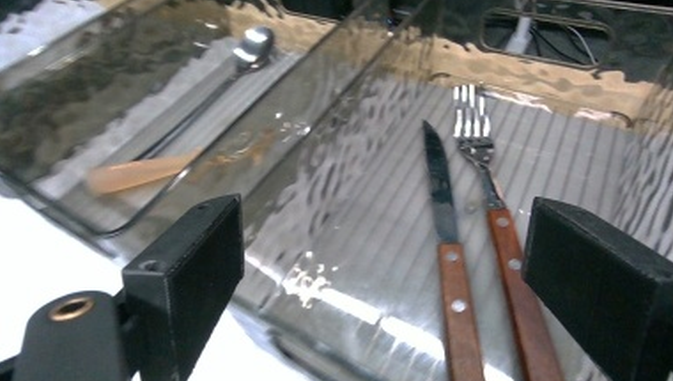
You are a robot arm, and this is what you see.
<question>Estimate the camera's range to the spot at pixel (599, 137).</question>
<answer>I'd estimate 10.2 inches.</answer>
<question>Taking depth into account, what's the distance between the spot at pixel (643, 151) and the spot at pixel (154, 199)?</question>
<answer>Approximately 10.1 inches.</answer>
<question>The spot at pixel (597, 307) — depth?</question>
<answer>I'd say 2.9 inches.</answer>
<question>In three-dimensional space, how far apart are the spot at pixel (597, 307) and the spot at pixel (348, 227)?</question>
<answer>Looks like 6.6 inches.</answer>
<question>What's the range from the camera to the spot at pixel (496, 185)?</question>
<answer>9.5 inches.</answer>
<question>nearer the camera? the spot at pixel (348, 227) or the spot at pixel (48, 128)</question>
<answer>The spot at pixel (348, 227) is in front.</answer>
